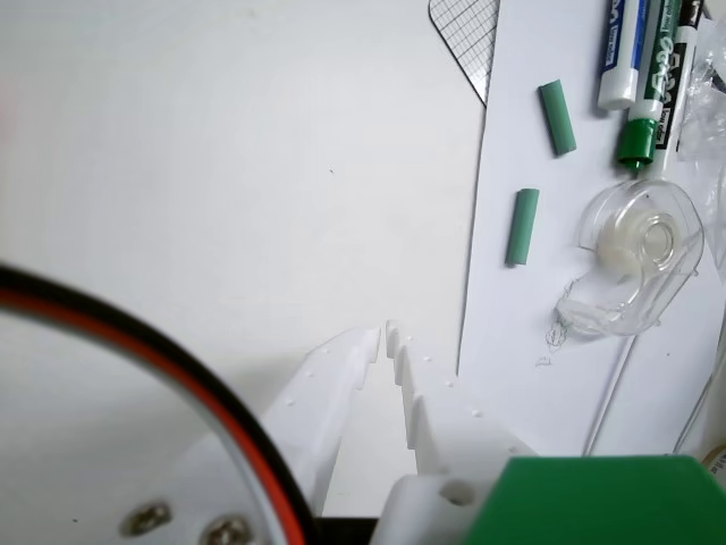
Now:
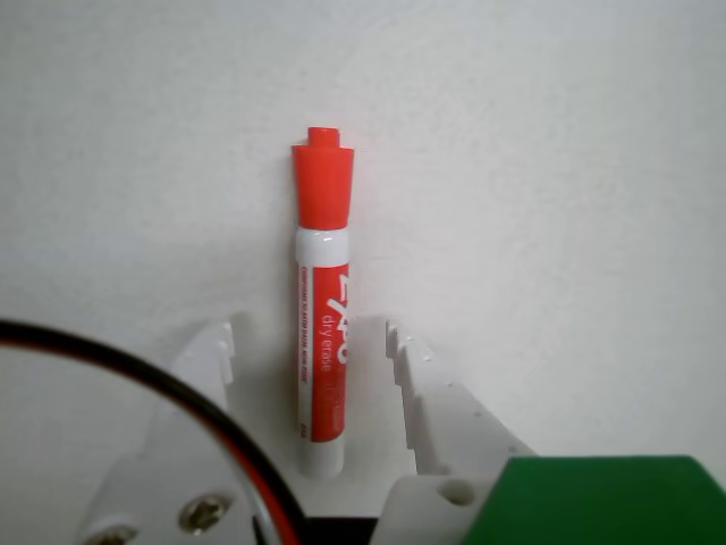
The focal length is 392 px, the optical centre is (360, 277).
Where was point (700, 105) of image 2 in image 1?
[47, 113]
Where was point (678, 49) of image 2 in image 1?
[26, 76]
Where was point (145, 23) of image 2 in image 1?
out of view
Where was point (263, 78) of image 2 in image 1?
out of view
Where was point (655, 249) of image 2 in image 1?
[29, 213]
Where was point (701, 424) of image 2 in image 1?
[110, 369]
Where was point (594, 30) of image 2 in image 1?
out of view
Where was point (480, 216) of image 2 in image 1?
out of view
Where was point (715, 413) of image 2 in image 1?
[121, 360]
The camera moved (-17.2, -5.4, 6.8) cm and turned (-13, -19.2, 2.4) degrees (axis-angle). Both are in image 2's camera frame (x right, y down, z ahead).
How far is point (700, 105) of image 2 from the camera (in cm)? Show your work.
Match in image 1: (47, 113)
Lens distortion: small
Corrected for the turn = (47, 113) rotated by (13, 19.2, -2.4) degrees = (193, 50)
Shift in x = 193 - 700 = -507 px
Pixels from centre = 193 - 360 = -167 px
Depth = (focal length * move right - pixels from centre * move ahead) / shift = (392 * (-17.2) - (-167) * 6.8) / (-507) = (-6742.4 - (-1135.6)) / (-507) = -5606.8 / (-507) = 11.1 cm
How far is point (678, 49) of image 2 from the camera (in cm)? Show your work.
Match in image 1: (26, 76)
Lens distortion: small
Corrected for the turn = (26, 76) rotated by (13, 19.2, -2.4) degrees = (172, 17)
Shift in x = 172 - 678 = -506 px
Pixels from centre = 172 - 360 = -188 px
Depth = (focal length * move right - pixels from centre * move ahead) / shift = (392 * (-17.2) - (-188) * 6.8) / (-506) = (-6742.4 - (-1278.4)) / (-506) = -5464 / (-506) = 10.8 cm
